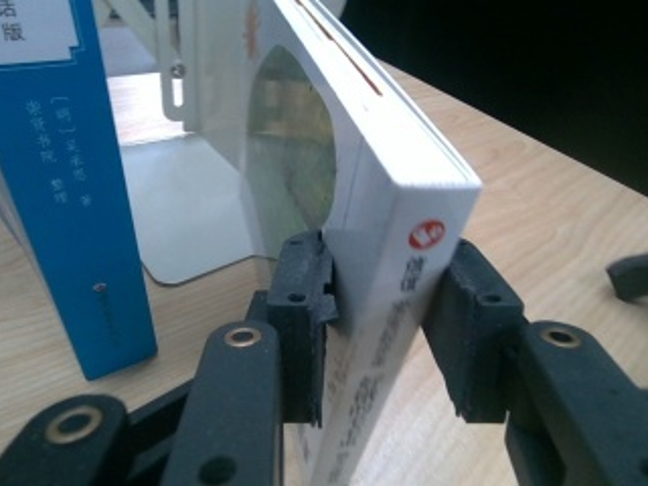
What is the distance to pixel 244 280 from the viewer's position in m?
0.221

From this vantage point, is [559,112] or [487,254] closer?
[487,254]

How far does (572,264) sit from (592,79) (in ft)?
1.764

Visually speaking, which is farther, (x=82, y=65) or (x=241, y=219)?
(x=241, y=219)

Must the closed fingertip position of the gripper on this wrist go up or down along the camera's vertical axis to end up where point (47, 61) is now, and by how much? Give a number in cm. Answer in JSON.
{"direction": "up", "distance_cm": 4.7}

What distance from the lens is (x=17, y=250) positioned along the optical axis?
8.33 inches

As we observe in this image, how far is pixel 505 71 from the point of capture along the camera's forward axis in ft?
2.779

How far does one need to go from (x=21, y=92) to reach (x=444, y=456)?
0.177 m

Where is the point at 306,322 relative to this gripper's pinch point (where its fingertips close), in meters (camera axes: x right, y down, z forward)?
(-0.014, 0.007, -0.040)

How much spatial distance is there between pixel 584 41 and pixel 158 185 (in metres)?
0.706

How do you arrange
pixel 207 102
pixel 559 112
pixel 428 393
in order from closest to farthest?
pixel 428 393, pixel 207 102, pixel 559 112

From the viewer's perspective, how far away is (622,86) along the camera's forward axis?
0.625 m

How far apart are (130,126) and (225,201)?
0.369 ft

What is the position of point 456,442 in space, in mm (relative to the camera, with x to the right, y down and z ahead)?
(53, 79, 173)

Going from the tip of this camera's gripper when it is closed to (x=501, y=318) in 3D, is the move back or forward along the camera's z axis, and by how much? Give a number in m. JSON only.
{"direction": "back", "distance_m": 0.040}

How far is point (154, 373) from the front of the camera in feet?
0.572

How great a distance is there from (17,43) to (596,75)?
0.774 m

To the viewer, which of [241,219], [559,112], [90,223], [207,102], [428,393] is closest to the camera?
[90,223]

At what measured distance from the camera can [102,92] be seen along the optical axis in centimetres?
10.8

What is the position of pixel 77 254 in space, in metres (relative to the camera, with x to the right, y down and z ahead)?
(-0.074, 0.003, 0.131)

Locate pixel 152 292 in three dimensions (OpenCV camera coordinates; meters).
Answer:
(-0.080, 0.023, 0.206)

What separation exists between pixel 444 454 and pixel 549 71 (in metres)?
0.768

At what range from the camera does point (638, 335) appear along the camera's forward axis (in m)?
0.238

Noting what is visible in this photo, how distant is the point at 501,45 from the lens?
847mm

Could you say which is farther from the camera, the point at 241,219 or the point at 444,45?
the point at 444,45

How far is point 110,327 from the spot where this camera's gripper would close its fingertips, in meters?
0.101

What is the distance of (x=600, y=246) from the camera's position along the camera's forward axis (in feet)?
0.982
